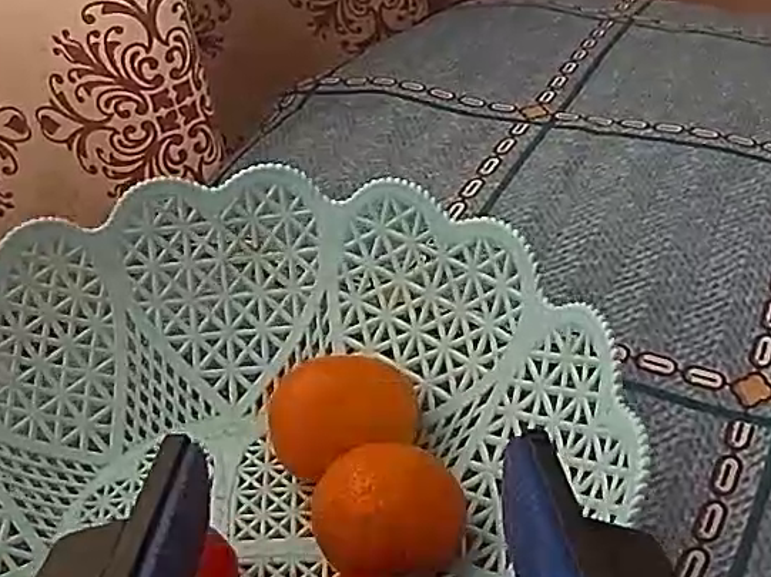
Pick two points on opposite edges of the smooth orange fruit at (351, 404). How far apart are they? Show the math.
Actual size: about 4.1 cm
Edge pixels: (270, 436), (410, 382)
Size in the image = sqrt((410 - 270)^2 + (436 - 382)^2) = 150 px
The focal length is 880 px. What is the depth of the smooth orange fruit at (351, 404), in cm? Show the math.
Depth = focal length * actual size / size in the image = 880 * 4.1 / 150 = 24.1 cm
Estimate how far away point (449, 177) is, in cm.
35.8
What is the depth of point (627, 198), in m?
0.323
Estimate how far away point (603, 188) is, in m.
0.330
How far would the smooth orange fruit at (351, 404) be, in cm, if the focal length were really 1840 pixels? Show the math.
Depth = focal length * actual size / size in the image = 1840 * 4.1 / 150 = 50.3 cm
